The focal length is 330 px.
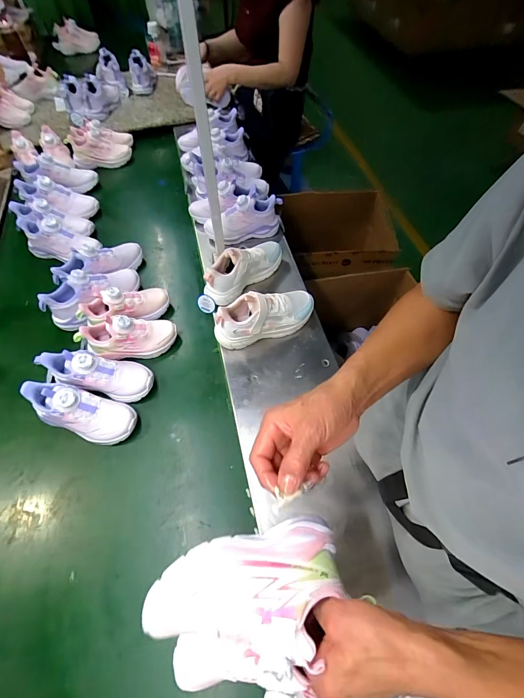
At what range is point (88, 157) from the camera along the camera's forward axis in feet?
3.809

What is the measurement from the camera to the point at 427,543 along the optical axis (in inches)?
16.39

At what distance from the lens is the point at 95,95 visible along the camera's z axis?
1.265 metres

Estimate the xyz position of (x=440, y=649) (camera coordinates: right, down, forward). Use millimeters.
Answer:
(140, 236, 264)

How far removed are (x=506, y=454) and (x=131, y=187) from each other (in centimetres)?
127.2

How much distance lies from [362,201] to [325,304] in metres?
0.502

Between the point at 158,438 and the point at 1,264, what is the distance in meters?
0.720

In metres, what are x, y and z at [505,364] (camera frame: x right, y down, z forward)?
(0.185, 0.012, 0.255)

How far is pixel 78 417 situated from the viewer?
0.612 metres

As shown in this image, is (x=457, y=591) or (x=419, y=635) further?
(x=457, y=591)

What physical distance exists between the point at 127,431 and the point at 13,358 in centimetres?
36.9

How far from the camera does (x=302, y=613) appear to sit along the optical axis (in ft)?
0.939

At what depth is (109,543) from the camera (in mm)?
562

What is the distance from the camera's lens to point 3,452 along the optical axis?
66.5 centimetres

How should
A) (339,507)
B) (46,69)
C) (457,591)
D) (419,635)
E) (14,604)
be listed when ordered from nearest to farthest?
(419,635)
(457,591)
(14,604)
(339,507)
(46,69)

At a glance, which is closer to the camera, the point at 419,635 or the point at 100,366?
the point at 419,635

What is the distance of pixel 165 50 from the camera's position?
61.78 inches

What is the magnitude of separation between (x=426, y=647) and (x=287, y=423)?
0.667ft

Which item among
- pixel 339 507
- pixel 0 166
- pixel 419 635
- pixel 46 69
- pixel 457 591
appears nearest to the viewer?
pixel 419 635

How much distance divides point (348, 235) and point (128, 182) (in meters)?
0.934

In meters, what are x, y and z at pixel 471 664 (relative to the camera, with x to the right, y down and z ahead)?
(0.160, 0.242, 0.258)

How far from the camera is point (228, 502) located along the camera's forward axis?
0.596 meters

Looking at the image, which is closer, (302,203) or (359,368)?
(359,368)
